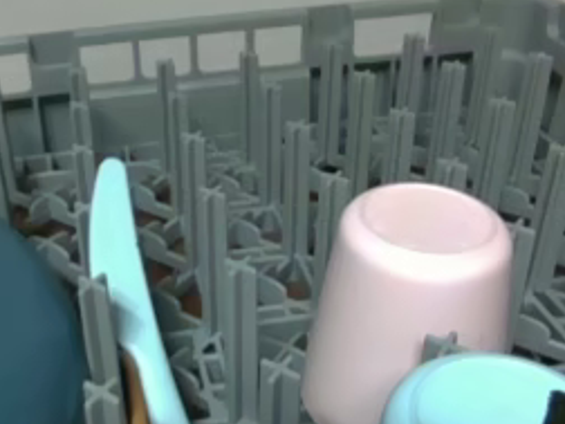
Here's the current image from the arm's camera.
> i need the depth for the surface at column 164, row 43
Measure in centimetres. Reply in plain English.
The surface at column 164, row 43 has a depth from the camera of 47.9 centimetres.
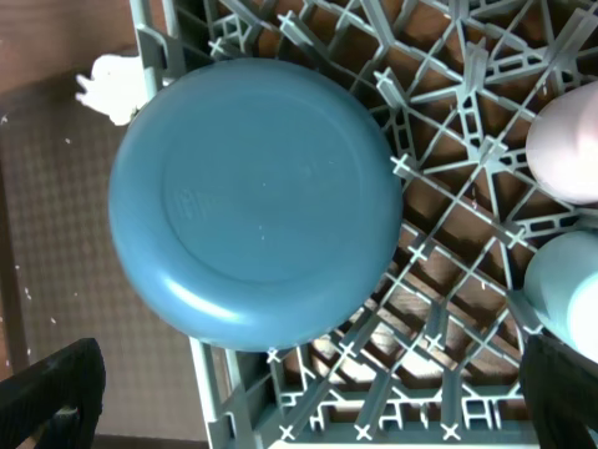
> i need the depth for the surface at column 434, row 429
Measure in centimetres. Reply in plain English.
The surface at column 434, row 429 has a depth from the camera of 31.2 centimetres.
